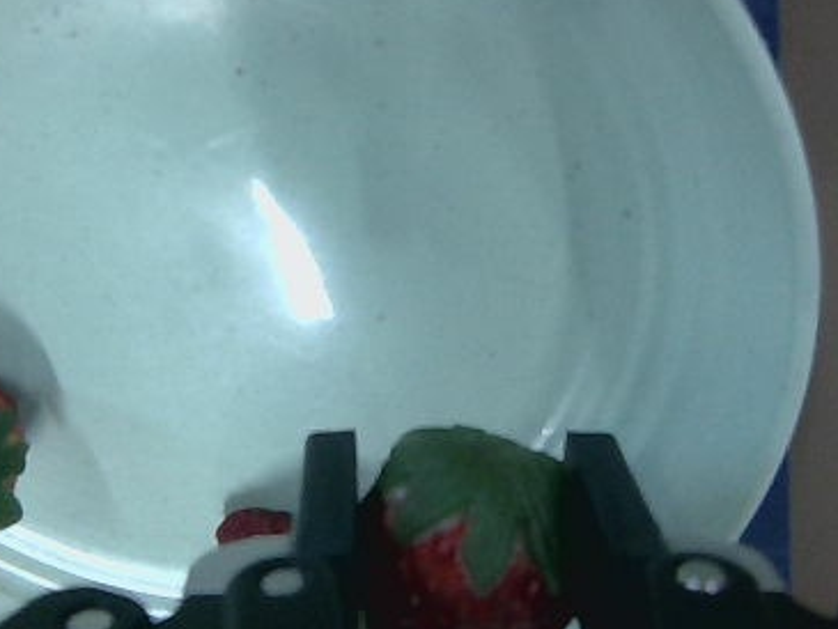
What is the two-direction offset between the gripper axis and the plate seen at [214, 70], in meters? left 0.039 m; up 0.062 m
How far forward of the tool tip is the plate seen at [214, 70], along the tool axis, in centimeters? 2.0 cm
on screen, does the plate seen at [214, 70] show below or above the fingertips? above
